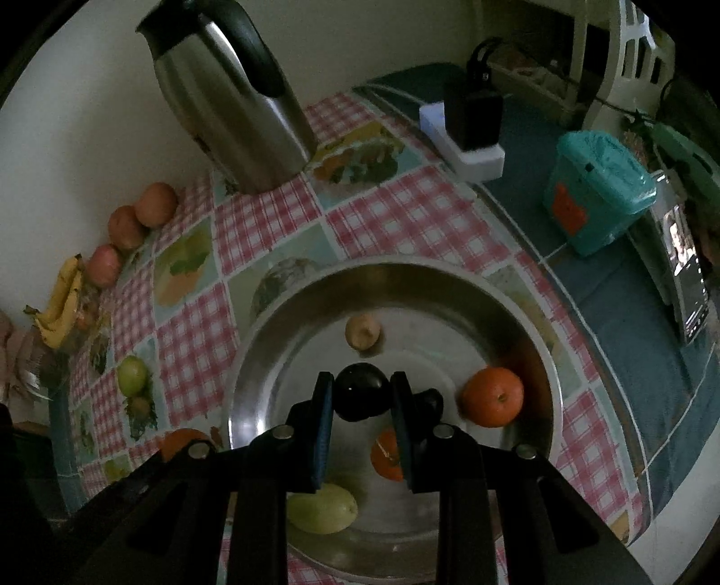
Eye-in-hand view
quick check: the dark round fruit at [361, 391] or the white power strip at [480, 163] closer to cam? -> In the comparison between the dark round fruit at [361, 391] and the white power strip at [480, 163], the closer to the camera is the dark round fruit.
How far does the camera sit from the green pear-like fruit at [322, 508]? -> The camera sees the green pear-like fruit at [322, 508] at a depth of 142 mm.
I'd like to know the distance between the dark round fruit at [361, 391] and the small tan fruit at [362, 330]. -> Taking depth into account, the dark round fruit at [361, 391] and the small tan fruit at [362, 330] are 78 mm apart.
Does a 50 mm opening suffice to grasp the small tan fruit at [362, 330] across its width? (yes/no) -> Yes
